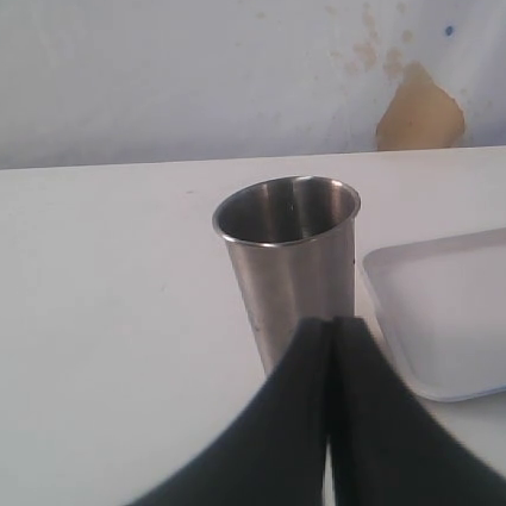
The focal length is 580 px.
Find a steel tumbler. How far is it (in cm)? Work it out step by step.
Pixel: (289, 262)
Edges: (238, 287), (354, 247)
Apparent size = √((354 − 238)² + (287 − 247)²) = 123 px
Real size ≈ 7.1 cm
Depth = focal length × real size ÷ apparent size = 580 × 7.1 ÷ 123 = 33.5 cm
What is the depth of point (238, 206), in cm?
34.9
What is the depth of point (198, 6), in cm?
66.6
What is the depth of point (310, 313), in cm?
32.7
